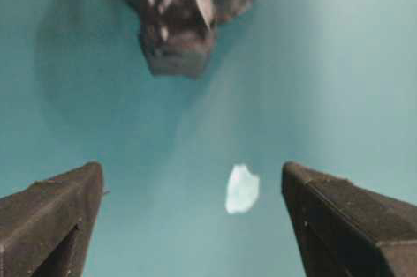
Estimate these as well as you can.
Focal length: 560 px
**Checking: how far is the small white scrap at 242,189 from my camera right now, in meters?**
0.210 meters

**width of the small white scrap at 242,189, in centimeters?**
1.2 centimeters

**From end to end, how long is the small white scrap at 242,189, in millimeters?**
18 millimeters

